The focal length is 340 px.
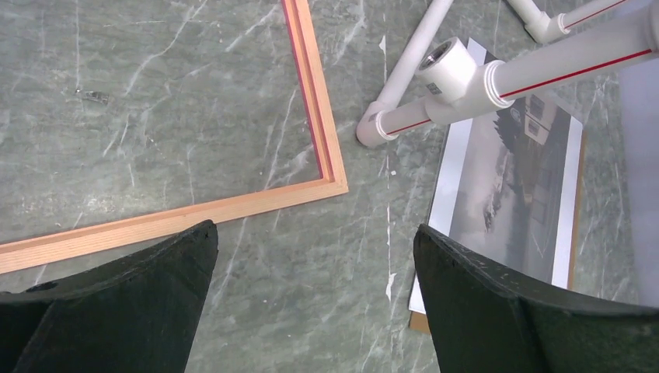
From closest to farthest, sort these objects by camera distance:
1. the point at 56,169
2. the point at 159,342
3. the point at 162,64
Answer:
1. the point at 159,342
2. the point at 56,169
3. the point at 162,64

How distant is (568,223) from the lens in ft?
1.82

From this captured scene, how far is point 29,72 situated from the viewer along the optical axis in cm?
26.2

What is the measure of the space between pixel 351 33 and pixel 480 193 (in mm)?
277

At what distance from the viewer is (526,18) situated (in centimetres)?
54.4

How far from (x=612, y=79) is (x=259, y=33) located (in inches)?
29.28

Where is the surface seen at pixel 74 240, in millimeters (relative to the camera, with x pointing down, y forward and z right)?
(40, 253, -194)

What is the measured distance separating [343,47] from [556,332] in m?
0.39

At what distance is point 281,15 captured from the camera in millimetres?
363

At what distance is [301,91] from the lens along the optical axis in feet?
1.20

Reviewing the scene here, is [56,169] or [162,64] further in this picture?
[162,64]

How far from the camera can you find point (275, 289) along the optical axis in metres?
0.33

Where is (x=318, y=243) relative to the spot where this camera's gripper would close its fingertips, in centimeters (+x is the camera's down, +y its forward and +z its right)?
(4.1, 20.9, -0.5)

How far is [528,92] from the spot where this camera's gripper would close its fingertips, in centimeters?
16.3

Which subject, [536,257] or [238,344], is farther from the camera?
[536,257]

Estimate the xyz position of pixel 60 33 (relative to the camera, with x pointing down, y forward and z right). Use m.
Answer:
(-0.127, 0.273, -0.221)

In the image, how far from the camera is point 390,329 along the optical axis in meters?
0.39

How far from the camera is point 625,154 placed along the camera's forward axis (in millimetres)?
683

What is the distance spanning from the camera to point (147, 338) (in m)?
0.09

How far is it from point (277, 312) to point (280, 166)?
0.15 meters

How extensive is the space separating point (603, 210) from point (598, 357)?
742 mm

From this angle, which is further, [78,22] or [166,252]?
[78,22]

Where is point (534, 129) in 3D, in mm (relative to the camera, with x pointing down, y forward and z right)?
(-96, 542, 335)

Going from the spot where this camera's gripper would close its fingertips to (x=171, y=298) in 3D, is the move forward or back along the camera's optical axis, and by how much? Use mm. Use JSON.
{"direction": "back", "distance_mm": 44}

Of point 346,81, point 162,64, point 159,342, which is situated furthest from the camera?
point 346,81

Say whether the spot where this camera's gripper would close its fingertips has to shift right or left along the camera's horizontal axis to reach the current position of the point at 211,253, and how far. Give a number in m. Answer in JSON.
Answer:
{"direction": "left", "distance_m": 0.043}

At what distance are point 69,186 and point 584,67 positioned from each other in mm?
362
